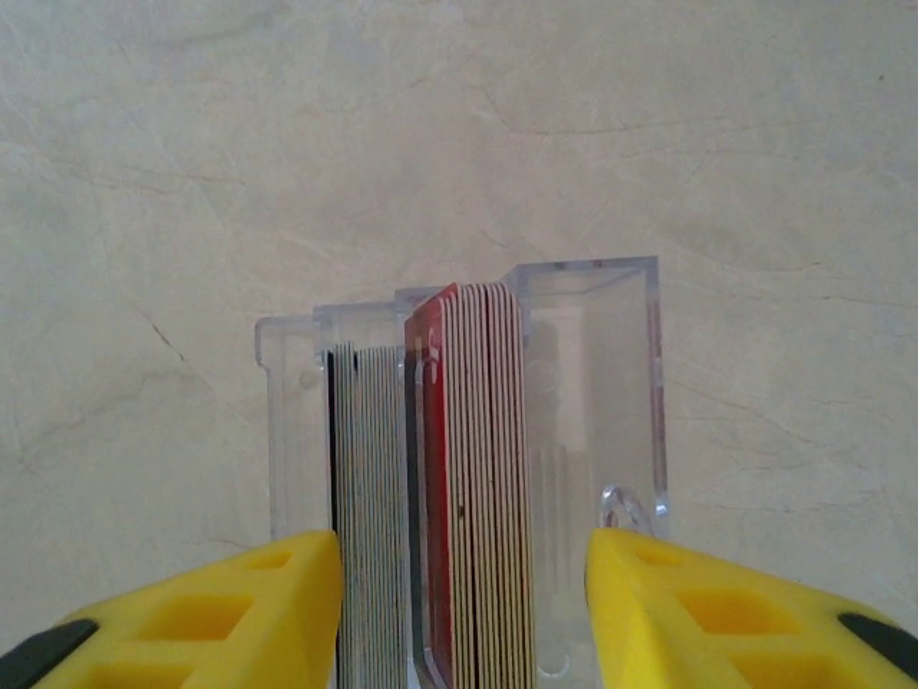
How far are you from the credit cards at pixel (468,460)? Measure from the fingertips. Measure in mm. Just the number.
16

